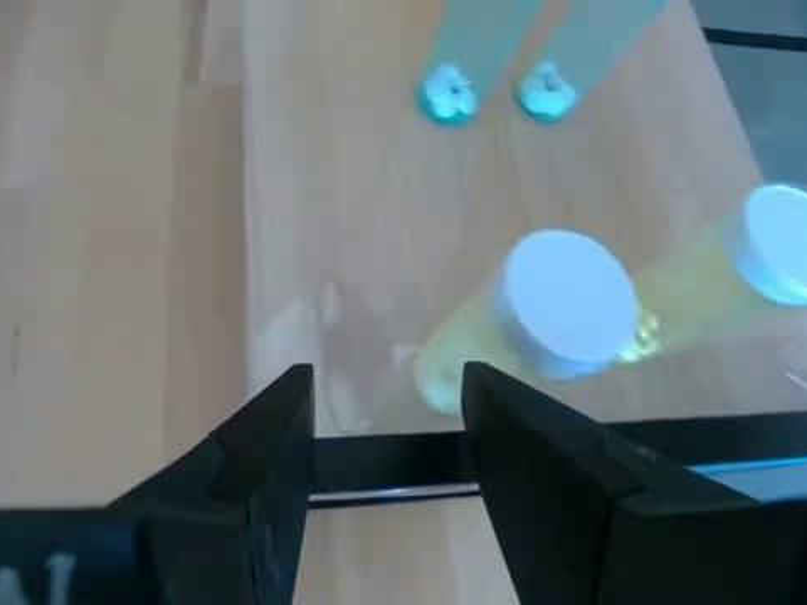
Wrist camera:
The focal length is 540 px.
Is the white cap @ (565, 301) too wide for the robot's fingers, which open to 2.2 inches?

nope

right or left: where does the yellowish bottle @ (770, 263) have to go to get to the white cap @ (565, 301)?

left

